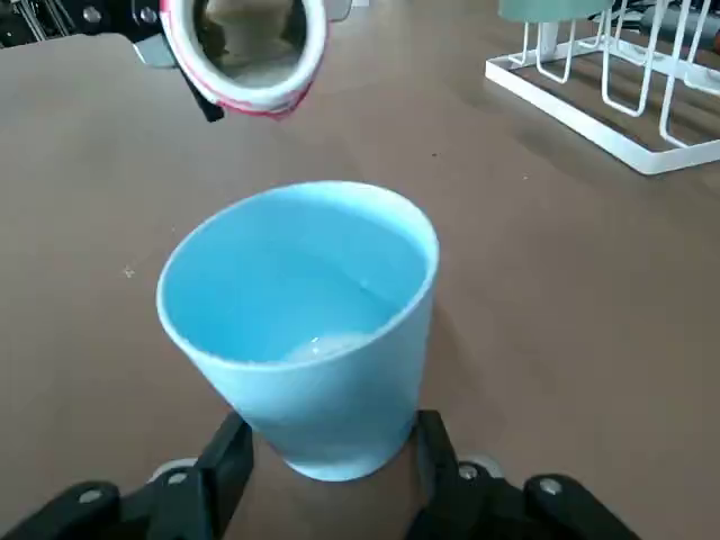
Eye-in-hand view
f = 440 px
Input: you're the gripper. is the blue cup @ [326, 395] less than 100 millimetres from your fingertips?
Output: Yes
